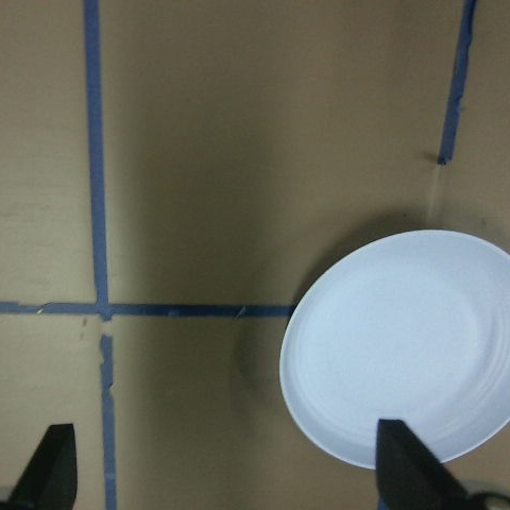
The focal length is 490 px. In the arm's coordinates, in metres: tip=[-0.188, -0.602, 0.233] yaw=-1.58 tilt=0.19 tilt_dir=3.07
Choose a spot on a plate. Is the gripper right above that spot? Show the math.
Plate: at (406, 334)
Spot straight below the gripper: (202, 239)
Gap right in the picture: about 0.171 m
Gap up in the picture: about -0.083 m
Picture right, in the arm's axes = (cos(yaw), sin(yaw)) = (cos(-1.58), sin(-1.58)) = (-0.009, -1.000)
Picture up, in the arm's axes = (-sin(yaw), cos(yaw)) = (1.000, -0.009)
Move = gap right * picture right + gap up * picture up = 0.171 * (-0.009, -1.000) + (-0.083) * (1.000, -0.009) = (-0.085, -0.170) m
New position = tip + move = (-0.188, -0.602) + (-0.085, -0.170) = (-0.273, -0.772) m
Length of the move = sqrt((-0.085)^2 + (-0.170)^2) = 0.190 m
Lined up (within 0.02 m)? 0.190 >= 0.02, so no
